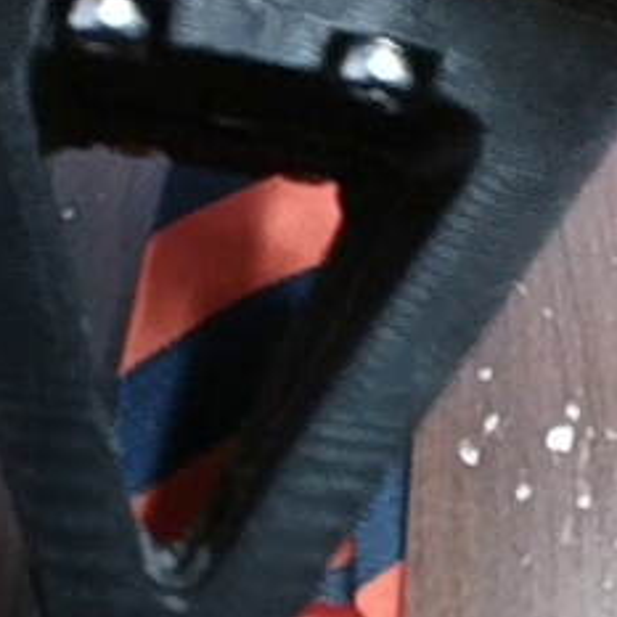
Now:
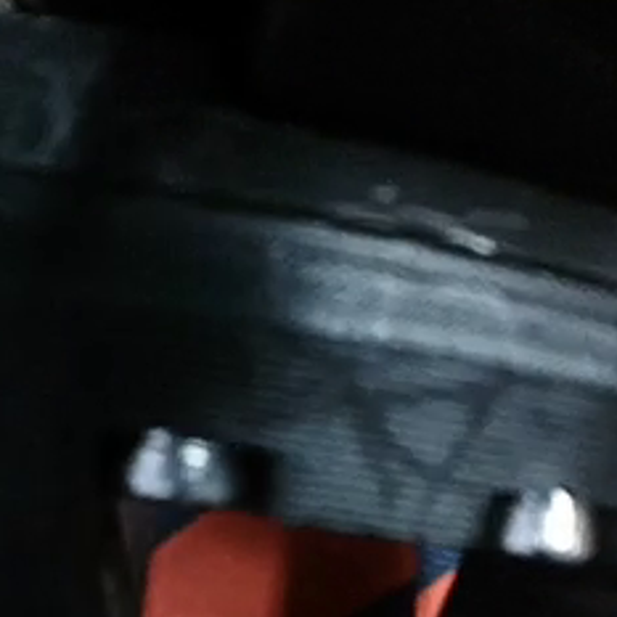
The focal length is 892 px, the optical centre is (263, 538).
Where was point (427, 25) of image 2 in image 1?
out of view
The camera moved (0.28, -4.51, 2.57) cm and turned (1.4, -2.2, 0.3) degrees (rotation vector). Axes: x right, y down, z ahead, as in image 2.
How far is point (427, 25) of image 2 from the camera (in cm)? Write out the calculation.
In image 1: out of view, so can't triangulate
Depth ≈ 3.1 cm
